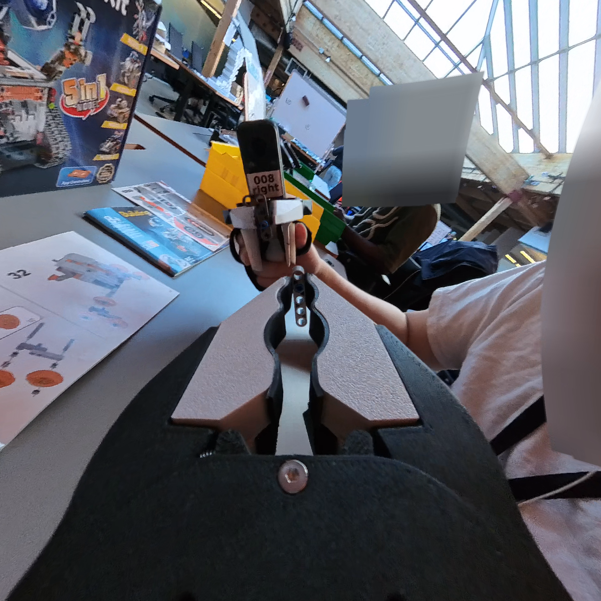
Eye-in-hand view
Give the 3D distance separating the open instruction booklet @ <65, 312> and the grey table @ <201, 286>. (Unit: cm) 14.4
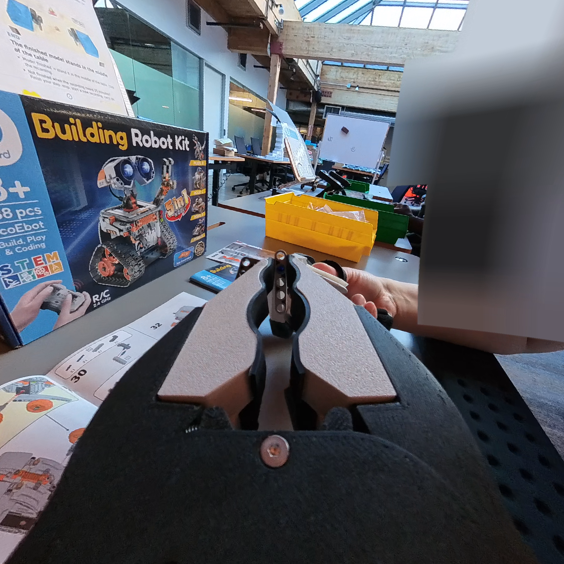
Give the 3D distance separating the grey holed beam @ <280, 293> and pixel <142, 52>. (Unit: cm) 592.7
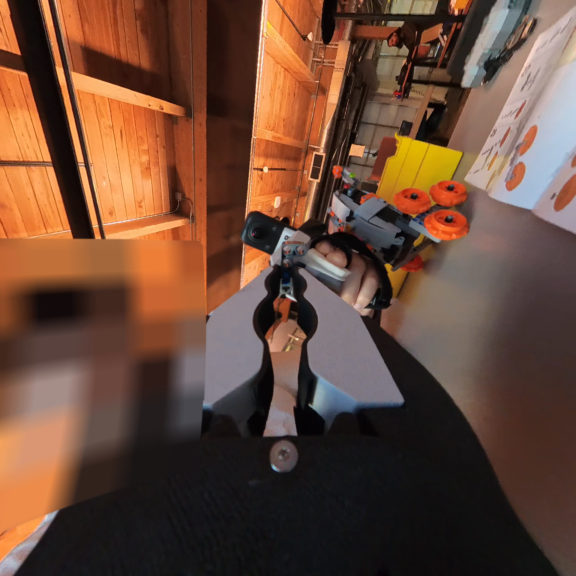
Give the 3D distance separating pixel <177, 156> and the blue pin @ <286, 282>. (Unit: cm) 371.0
